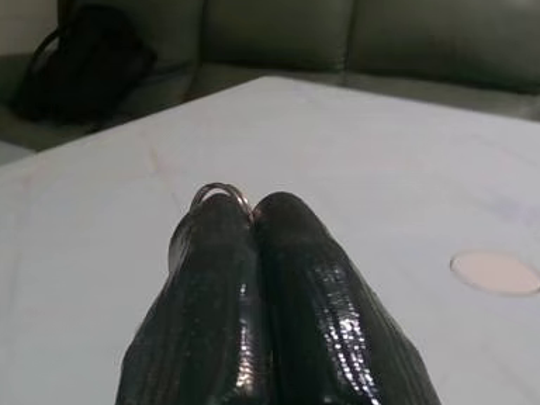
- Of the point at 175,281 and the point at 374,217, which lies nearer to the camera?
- the point at 175,281
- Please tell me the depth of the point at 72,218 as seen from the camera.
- ~0.381 m
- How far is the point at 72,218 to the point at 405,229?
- ~0.227 m
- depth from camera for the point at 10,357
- ~0.248 m
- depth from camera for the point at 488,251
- ~0.374 m
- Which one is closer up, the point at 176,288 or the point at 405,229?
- the point at 176,288
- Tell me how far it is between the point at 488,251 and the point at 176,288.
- ~0.340 m
